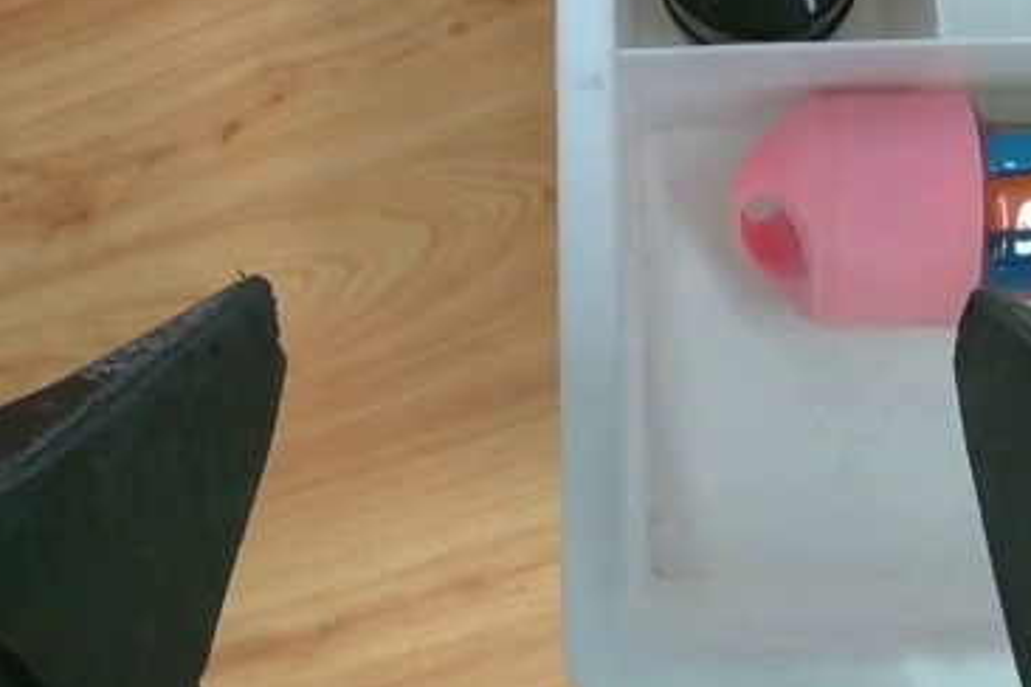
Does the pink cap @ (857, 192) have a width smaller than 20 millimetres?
No
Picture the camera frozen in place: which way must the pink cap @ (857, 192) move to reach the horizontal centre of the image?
left
